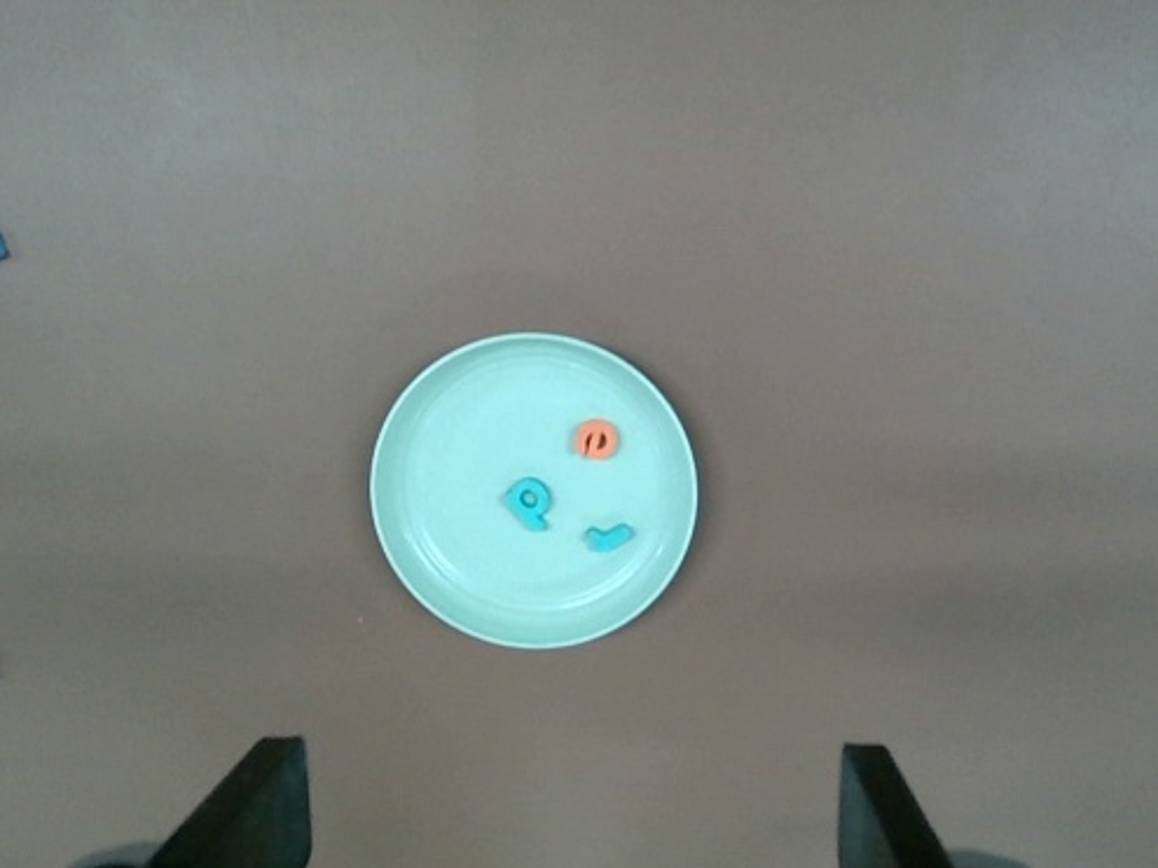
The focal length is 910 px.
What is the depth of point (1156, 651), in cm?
58.8
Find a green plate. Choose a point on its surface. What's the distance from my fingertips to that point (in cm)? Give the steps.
Where the fingertips would meet: at (582, 763), depth ≈ 16.4 cm
Green plate: at (452, 548), depth ≈ 57.7 cm
Forward = object depth - fingertip depth = 57.7 - 16.4 = 41.3 cm
Right of the fingertips ≈ -11.0 cm
Down from the fingertips ≈ 1.3 cm
Total distance = sqrt(forward^2 + right^2 + down^2) = sqrt(41.3^2 + (-11.0)^2 + 1.3^2) = 42.8 cm
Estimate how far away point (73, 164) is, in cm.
53.7
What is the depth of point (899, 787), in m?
0.13
